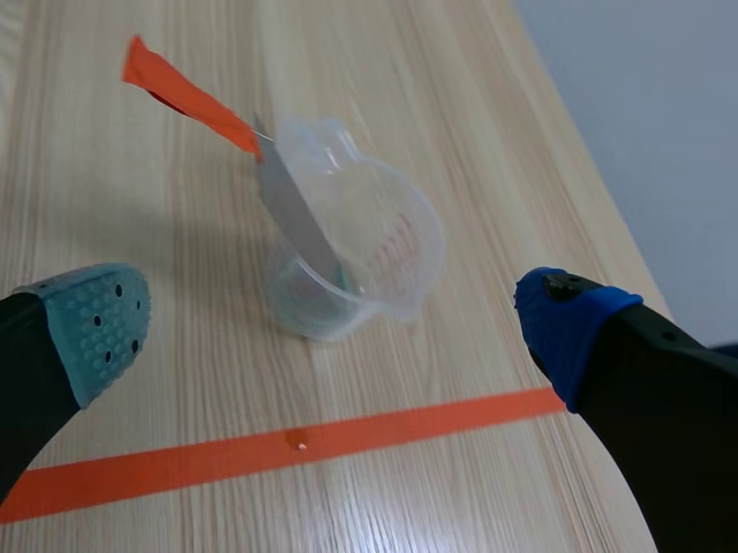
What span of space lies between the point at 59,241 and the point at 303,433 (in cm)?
17.6

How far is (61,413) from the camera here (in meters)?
0.086

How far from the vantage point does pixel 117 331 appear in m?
0.097

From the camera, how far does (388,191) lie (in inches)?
10.53

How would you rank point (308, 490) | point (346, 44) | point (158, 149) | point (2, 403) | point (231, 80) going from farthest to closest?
point (346, 44) → point (231, 80) → point (158, 149) → point (308, 490) → point (2, 403)

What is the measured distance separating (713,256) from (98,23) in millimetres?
1057

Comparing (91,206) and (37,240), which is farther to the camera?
(91,206)

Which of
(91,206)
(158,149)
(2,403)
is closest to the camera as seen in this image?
(2,403)

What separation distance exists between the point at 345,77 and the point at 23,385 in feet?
1.325

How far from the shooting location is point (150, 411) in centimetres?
23.2

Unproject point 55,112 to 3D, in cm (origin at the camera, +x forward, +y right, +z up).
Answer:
(28.7, -20.6, 10.4)

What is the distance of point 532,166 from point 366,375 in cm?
31.7

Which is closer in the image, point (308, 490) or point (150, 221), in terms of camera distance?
point (308, 490)

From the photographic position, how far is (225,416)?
0.246 m

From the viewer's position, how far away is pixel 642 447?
7.6 cm

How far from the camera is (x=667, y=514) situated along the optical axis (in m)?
0.072

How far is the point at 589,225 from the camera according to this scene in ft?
1.579

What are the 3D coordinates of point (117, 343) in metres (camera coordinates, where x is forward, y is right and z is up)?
(0.097, -0.056, -0.015)

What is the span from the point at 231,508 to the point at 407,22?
51.4 centimetres

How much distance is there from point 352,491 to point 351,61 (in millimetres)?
379

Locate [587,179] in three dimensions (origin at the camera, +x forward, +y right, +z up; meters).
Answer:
(0.523, 0.246, 0.111)

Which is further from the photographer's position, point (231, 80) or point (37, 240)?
point (231, 80)

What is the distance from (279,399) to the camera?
0.860 feet
